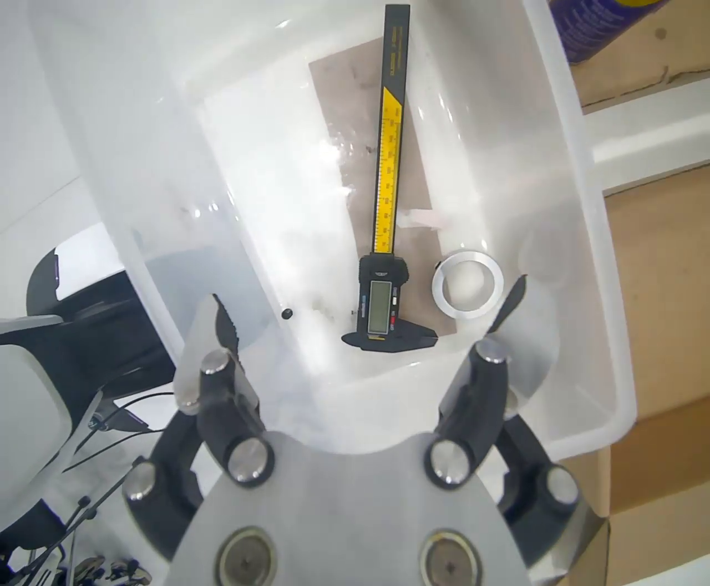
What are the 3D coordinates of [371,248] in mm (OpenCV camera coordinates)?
(13, -26, 200)

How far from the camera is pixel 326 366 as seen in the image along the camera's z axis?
227mm

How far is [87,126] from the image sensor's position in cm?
11.2

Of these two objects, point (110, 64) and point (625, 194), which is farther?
point (625, 194)

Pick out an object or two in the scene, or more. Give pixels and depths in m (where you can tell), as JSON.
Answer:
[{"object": "yellow-and-black digital caliper", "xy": [388, 221], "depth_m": 0.185}, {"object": "clear plastic bin", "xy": [576, 183]}, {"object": "thin brown sheet", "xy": [333, 110], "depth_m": 0.180}, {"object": "small silver metal ring", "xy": [467, 312]}]

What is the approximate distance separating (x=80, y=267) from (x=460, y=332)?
893mm

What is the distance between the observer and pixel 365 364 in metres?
0.223

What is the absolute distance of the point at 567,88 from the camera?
3.38 inches

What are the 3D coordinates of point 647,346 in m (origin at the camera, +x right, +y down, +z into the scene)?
(0.233, 0.050, 0.196)

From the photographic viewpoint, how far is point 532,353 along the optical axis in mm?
83

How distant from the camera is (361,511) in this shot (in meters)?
0.050

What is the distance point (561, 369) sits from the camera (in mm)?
155

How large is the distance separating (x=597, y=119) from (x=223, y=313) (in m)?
0.257

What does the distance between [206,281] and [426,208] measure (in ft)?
0.504

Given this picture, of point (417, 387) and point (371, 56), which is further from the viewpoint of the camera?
point (417, 387)

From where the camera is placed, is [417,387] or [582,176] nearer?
[582,176]

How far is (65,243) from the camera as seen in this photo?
24.76 inches

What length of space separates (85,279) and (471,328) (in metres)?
0.891
